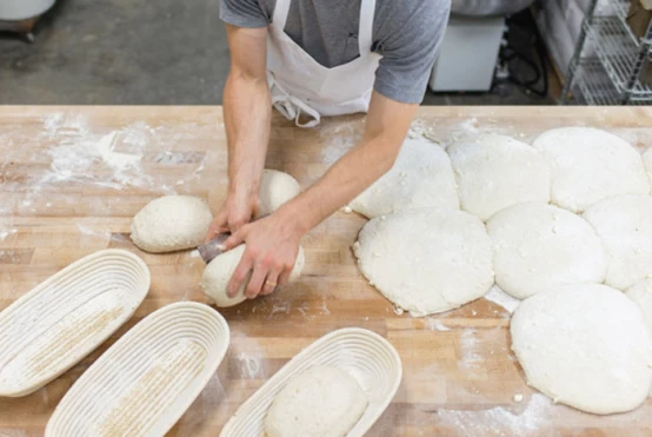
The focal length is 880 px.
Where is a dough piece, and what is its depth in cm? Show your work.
Pixel: (426, 259)
Edge pixels: (356, 251), (491, 266)
Size in pixels = √((491 − 356)² + (266 − 251)²) = 136 px
Physical size ≈ 24.0 cm
Depth = focal length × physical size ÷ size in pixels = 880 × 24.0 ÷ 136 = 155.3 cm
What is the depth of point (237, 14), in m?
1.517
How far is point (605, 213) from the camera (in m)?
1.618
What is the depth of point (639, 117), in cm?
185.2
